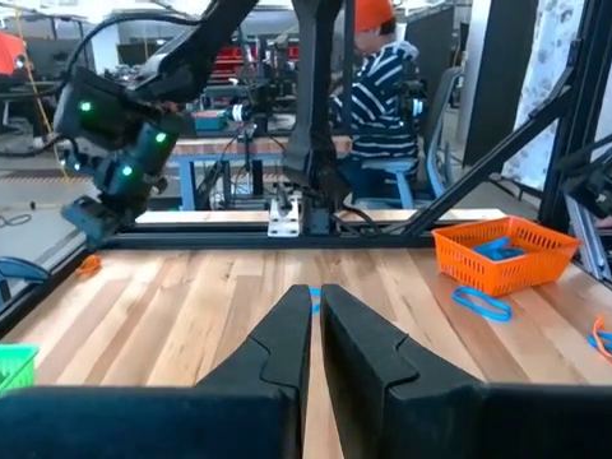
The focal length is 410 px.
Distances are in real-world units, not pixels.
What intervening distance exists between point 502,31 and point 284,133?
276.2cm

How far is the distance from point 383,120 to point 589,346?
1387mm

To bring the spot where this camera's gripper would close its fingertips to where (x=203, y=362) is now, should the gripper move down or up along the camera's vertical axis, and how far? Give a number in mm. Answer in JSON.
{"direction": "down", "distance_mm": 112}

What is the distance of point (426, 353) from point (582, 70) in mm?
657

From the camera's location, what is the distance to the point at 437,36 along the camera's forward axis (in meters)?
3.441

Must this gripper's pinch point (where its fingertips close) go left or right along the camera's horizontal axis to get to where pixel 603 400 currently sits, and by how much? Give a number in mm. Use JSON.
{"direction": "right", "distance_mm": 22}

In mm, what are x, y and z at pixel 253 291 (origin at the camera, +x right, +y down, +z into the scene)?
(-69, 80, 533)

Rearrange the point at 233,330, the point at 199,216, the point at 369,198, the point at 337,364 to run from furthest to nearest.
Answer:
1. the point at 369,198
2. the point at 199,216
3. the point at 233,330
4. the point at 337,364

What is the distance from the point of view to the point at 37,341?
16.86 inches

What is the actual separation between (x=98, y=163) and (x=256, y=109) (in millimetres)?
1170

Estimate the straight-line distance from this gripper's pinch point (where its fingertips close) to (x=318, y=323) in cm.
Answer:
35.9

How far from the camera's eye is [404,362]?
0.215 ft

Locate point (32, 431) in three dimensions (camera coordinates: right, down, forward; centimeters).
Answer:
(-2.4, 1.8, 3.4)

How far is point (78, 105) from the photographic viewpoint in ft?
1.338

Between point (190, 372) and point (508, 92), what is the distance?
394.5 cm

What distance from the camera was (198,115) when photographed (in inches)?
73.80

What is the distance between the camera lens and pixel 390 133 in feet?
5.604

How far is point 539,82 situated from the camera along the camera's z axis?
3.394 meters

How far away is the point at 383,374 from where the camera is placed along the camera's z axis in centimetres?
6.2

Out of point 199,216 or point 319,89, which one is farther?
point 199,216

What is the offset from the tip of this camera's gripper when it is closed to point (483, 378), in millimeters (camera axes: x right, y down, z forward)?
(160, 117, 278)

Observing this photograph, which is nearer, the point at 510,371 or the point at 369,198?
the point at 510,371

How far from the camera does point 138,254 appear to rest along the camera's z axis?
63.4cm

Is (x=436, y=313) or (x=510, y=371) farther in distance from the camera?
(x=436, y=313)

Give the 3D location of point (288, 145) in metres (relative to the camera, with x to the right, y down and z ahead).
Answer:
(-0.026, -0.124, 0.616)

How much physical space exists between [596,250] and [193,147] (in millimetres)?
1403

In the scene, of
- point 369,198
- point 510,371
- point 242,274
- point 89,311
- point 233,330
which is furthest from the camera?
point 369,198
